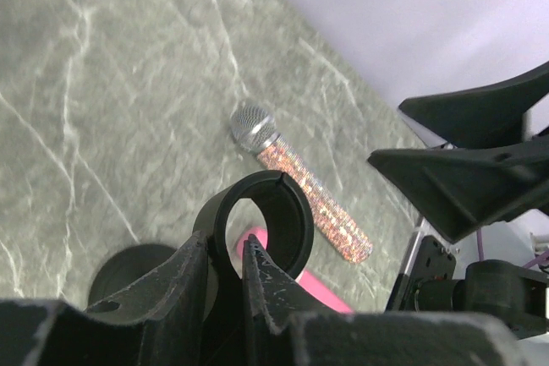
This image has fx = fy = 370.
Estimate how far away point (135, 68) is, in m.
0.40
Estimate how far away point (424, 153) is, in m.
0.24
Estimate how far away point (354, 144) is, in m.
0.53
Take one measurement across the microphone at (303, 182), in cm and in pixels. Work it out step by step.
Real span ≈ 23.5 cm
Edge pixels: (237, 110), (369, 253)
Apparent span = √((369 − 237)² + (253 − 110)²) = 195 px
